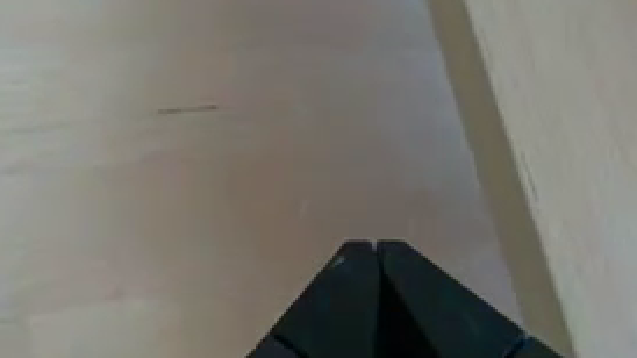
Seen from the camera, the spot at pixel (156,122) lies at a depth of 27.5 centimeters.
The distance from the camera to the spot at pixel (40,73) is 26.0 centimeters.
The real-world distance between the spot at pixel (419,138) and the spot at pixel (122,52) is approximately 13.2 centimeters.
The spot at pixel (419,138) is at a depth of 33.1 centimeters.
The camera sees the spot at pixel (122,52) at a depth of 27.7 centimeters.
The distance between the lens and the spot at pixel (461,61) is 15.5 centimeters.
